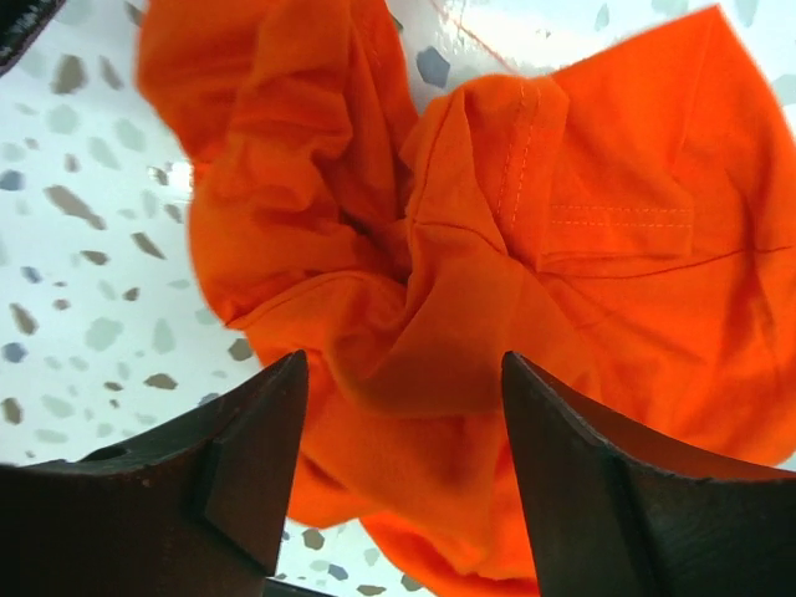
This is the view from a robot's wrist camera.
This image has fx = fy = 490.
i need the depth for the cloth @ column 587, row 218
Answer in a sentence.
The estimated depth of the cloth @ column 587, row 218 from the camera is 20.3 centimeters.
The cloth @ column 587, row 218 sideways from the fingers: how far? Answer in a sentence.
The left/right gap between the gripper fingers and the cloth @ column 587, row 218 measures 7.6 centimeters right.
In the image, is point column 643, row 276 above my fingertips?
Yes.
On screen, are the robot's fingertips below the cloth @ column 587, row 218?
Yes.
